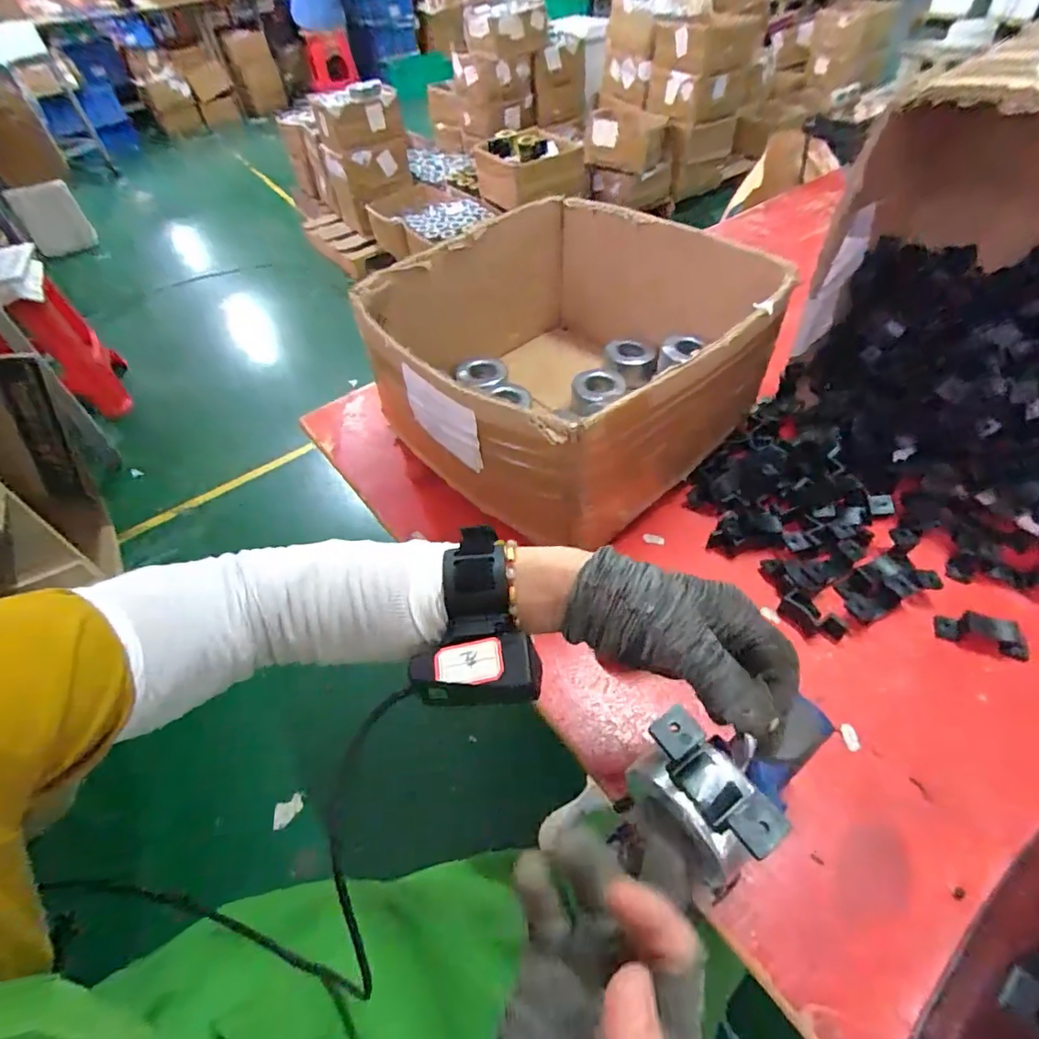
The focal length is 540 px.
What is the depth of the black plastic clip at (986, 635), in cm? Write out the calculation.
Edges: (933, 619), (1027, 644)
Physical span ≈ 7.9 cm
Apparent span = sqrt((1027 - 933)^2 + (644 - 619)^2) = 97 px
Depth = focal length * physical span / apparent span = 540 * 7.9 / 97 = 44.0 cm
